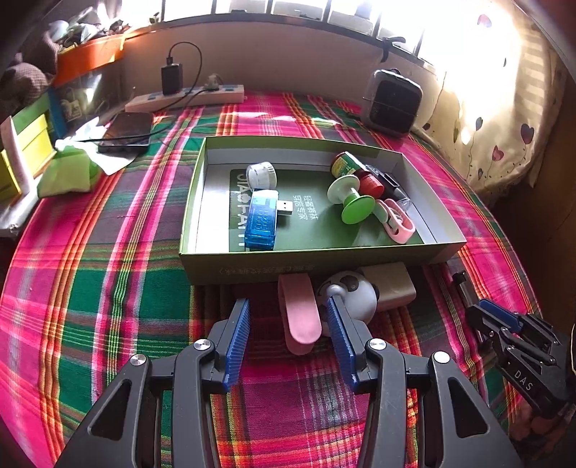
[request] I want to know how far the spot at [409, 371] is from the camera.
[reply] 6.3 cm
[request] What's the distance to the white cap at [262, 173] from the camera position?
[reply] 17.9 cm
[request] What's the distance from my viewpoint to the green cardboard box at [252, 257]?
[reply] 11.8 cm
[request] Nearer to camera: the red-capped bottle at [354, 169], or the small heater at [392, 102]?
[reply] the red-capped bottle
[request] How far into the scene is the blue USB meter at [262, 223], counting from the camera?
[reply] 15.6 cm
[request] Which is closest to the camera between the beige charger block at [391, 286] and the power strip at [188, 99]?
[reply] the beige charger block
